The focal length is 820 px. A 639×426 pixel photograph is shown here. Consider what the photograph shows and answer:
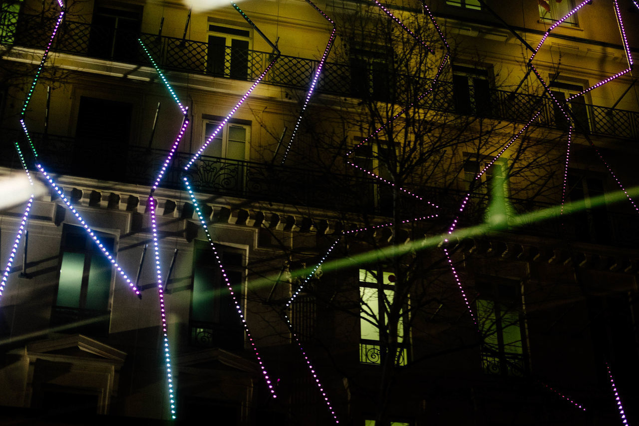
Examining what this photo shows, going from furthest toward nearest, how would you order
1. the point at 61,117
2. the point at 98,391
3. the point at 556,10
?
the point at 556,10, the point at 61,117, the point at 98,391

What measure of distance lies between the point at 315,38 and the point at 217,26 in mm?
2330

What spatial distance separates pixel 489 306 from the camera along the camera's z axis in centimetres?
1692

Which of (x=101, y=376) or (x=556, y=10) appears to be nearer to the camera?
(x=101, y=376)

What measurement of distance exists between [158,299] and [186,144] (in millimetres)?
3661

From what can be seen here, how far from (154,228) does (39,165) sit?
94.5 inches

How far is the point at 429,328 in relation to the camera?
16.2m

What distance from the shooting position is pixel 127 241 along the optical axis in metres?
15.4

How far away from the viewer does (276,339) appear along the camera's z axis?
15078mm

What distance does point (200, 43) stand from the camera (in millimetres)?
18234

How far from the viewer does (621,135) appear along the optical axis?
783 inches

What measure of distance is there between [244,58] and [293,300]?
633 centimetres

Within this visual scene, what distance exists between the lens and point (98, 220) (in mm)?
15414

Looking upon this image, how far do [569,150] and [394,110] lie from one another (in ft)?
14.9

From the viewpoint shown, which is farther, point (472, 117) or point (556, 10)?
point (556, 10)

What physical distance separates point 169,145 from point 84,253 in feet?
9.84

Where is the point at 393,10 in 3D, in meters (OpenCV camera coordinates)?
(1.77, -4.83, 19.50)

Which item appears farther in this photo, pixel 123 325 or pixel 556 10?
pixel 556 10

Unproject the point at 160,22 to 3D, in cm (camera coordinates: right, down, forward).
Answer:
(-355, -427, 1828)

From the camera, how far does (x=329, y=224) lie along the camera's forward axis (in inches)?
641

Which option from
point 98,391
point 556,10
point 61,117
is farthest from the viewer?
point 556,10

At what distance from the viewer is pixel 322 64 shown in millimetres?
18359

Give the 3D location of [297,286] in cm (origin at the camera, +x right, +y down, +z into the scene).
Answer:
(-41, 137, 1527)
